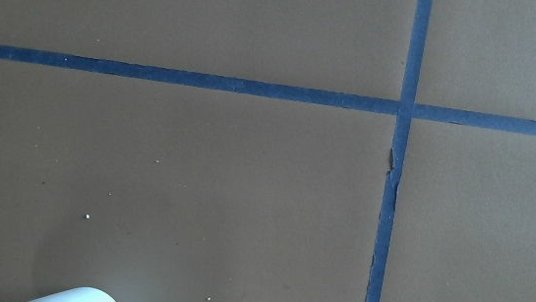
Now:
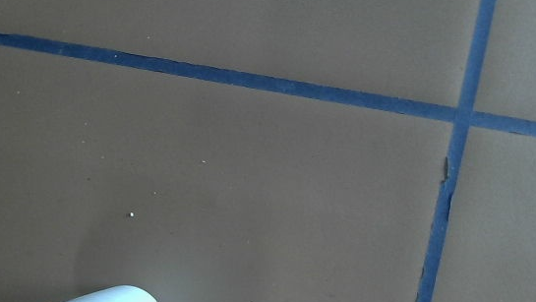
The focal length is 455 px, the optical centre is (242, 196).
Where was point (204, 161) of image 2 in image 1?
[157, 161]
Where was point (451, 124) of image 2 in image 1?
[395, 117]
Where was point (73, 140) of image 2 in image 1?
[26, 143]
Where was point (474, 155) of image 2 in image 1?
[417, 146]
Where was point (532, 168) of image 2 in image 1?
[472, 157]
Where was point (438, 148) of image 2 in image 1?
[383, 140]
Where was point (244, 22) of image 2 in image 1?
[191, 22]
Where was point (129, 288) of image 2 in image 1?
[87, 290]
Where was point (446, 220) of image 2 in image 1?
[393, 210]
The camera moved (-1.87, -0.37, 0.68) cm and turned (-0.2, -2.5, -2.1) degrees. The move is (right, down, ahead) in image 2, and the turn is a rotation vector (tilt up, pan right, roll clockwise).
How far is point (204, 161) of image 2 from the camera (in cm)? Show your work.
In image 1: (157, 161)
Lens distortion: small
With the camera's turn undone = (157, 161) rotated by (0.2, 2.5, 2.1) degrees = (179, 157)
Disparity in x = 179 − 204 = -25 px
Pixels from centre = 179 − 242 = -63 px
Depth = (focal length × move right − pixels from centre × move ahead) / disparity = (455 × (-1.87) − (-63) × 0.68) / (-25) = (-850.85 − (-42.84)) / (-25) = -808.01 / (-25) = 32.3 cm
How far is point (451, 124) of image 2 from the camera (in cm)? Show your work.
In image 1: (395, 117)
Lens distortion: small
With the camera's turn undone = (395, 117) rotated by (0.2, 2.5, 2.1) degrees = (420, 120)
Disparity in x = 420 − 451 = -31 px
Pixels from centre = 420 − 242 = 178 px
Depth = (focal length × move right − pixels from centre × move ahead) / disparity = (455 × (-1.87) − 178 × 0.68) / (-31) = (-850.85 − 121.04) / (-31) = -971.89 / (-31) = 31.4 cm
